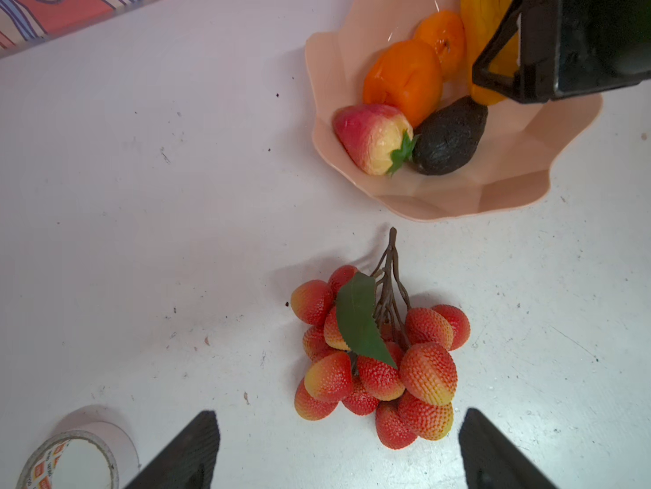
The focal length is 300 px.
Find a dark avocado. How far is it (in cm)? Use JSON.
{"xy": [449, 135], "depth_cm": 26.1}
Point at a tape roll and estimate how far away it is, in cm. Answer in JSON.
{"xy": [67, 479], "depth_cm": 27.3}
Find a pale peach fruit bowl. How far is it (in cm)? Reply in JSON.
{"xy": [504, 184], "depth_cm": 26.3}
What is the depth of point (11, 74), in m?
0.372
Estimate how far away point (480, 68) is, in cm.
24.4
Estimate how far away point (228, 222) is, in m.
0.315
